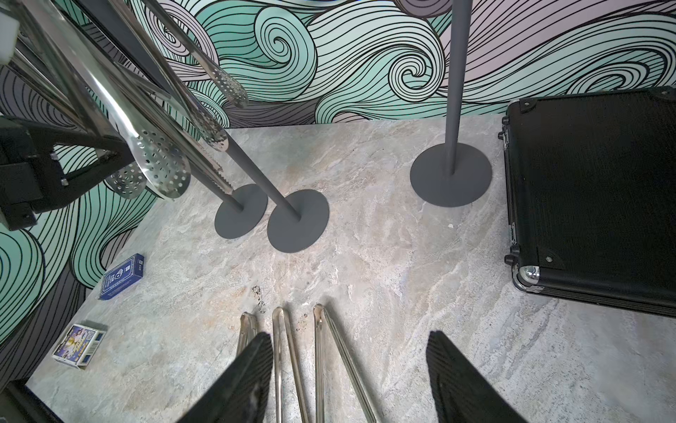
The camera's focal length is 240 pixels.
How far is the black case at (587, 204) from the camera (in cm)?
35.8
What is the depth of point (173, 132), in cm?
29.3
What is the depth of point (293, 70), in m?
0.578
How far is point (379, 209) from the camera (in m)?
0.458
